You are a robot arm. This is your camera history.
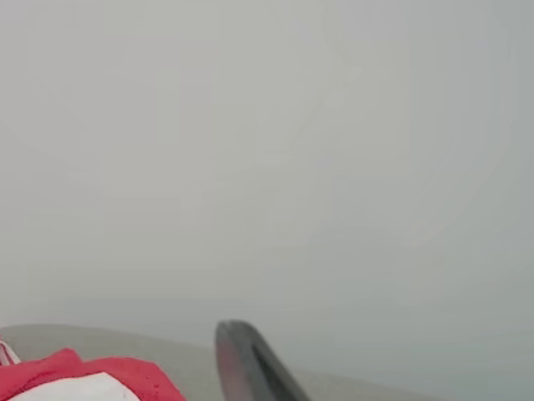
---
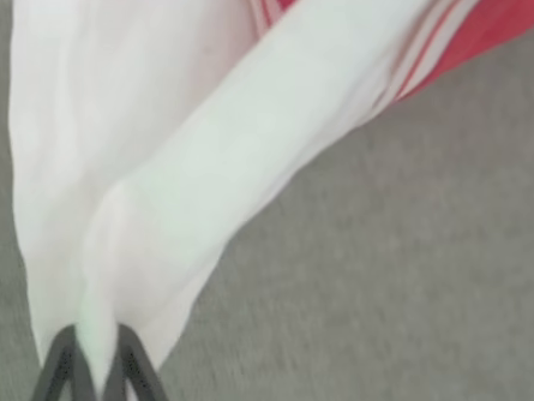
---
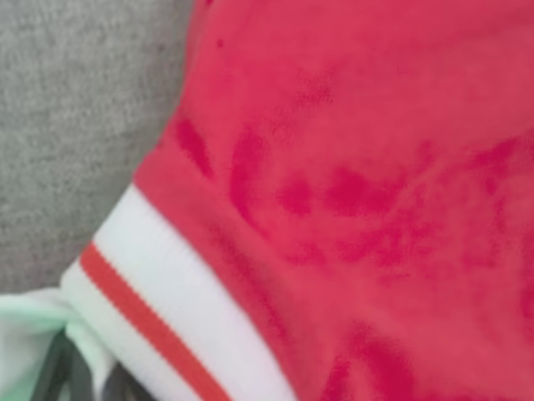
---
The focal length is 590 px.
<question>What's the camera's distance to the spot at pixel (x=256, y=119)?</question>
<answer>approximately 10.8 cm</answer>
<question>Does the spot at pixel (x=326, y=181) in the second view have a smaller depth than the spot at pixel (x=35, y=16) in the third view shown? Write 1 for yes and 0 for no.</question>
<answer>0</answer>
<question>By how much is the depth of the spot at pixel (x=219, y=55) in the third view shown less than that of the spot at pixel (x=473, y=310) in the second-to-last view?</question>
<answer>8.1 cm</answer>
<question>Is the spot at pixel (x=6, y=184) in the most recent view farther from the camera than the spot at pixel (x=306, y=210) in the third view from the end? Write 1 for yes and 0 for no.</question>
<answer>0</answer>
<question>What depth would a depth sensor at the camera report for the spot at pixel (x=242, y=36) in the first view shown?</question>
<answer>approximately 53.0 cm</answer>
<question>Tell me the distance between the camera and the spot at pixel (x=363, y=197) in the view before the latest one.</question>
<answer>approximately 19.1 cm</answer>
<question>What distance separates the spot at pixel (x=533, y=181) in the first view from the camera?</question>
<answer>approximately 57.7 cm</answer>
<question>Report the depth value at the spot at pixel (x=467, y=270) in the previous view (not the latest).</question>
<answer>approximately 19.2 cm</answer>
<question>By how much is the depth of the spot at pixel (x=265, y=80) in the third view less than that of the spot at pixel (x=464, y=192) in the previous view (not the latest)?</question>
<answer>8.9 cm</answer>
